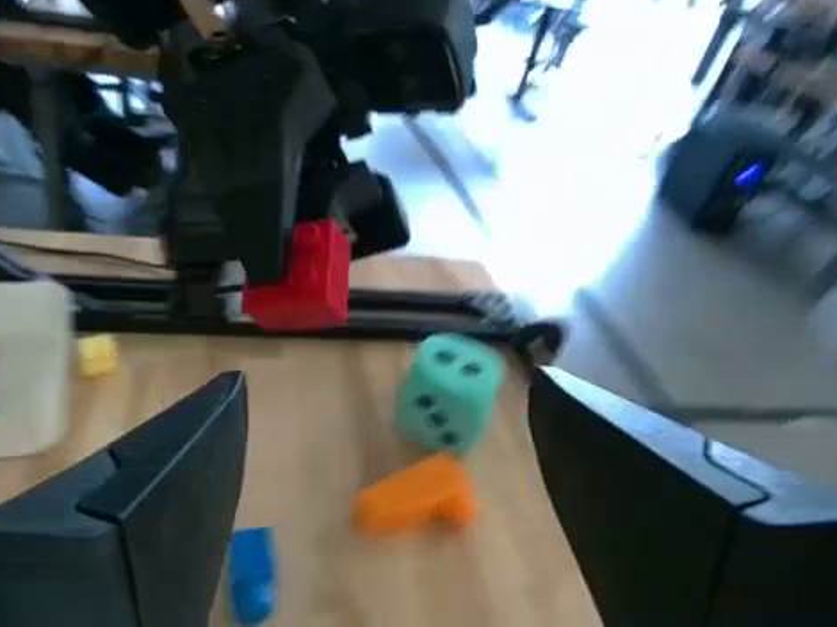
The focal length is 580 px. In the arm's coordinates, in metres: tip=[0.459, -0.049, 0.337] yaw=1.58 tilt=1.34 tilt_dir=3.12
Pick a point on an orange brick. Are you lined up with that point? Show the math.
Orange brick: at (422, 494)
Going straight down, the gripper lands: below the image
Gap right in the image ≈ 0.091 m
Gap up in the image ≈ 0.224 m
Image right, in the arm's axes = (cos(yaw), sin(yaw)) = (cos(1.58), sin(1.58)) = (-0.009, 1.000)
Image up, in the arm's axes = (-sin(yaw), cos(yaw)) = (-1.000, -0.009)
Move = gap right × image right + gap up × image up = 0.091 × (-0.009, 1.000) + 0.224 × (-1.000, -0.009) = (-0.225, 0.089) m
Target = tip + move = (0.459, -0.049) + (-0.225, 0.089) = (0.234, 0.040) m
Distance to move = √((-0.225)² + 0.089²) = 0.242 m
Lined up (within 0.02 m)? 0.242 ≥ 0.02, so no
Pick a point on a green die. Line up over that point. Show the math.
Green die: at (453, 378)
Going straight down, the gripper lands: below the image
Gap right in the image ≈ 0.118 m
Gap up in the image ≈ 0.313 m
Image right, in the arm's axes = (cos(yaw), sin(yaw)) = (cos(1.58), sin(1.58)) = (-0.009, 1.000)
Image up, in the arm's axes = (-sin(yaw), cos(yaw)) = (-1.000, -0.009)
Move = gap right × image right + gap up × image up = 0.118 × (-0.009, 1.000) + 0.313 × (-1.000, -0.009) = (-0.314, 0.115) m
Target = tip + move = (0.459, -0.049) + (-0.314, 0.115) = (0.145, 0.066) m
Distance to move = √((-0.314)² + 0.115²) = 0.334 m
Already lined up (within 0.02 m)? 0.334 ≥ 0.02, so no
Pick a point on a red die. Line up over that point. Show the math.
Red die: at (303, 303)
Going straight down, the gripper lands: below the image
Gap right in the image ≈ -0.020 m
Gap up in the image ≈ 0.076 m
Image right, in the arm's axes = (cos(yaw), sin(yaw)) = (cos(1.58), sin(1.58)) = (-0.009, 1.000)
Image up, in the arm's axes = (-sin(yaw), cos(yaw)) = (-1.000, -0.009)
Move = gap right × image right + gap up × image up = -0.020 × (-0.009, 1.000) + 0.076 × (-1.000, -0.009) = (-0.076, -0.021) m
Target = tip + move = (0.459, -0.049) + (-0.076, -0.021) = (0.383, -0.070) m
Distance to move = √((-0.076)² + (-0.021)²) = 0.079 m
Already lined up (within 0.02 m)? 0.079 ≥ 0.02, so no
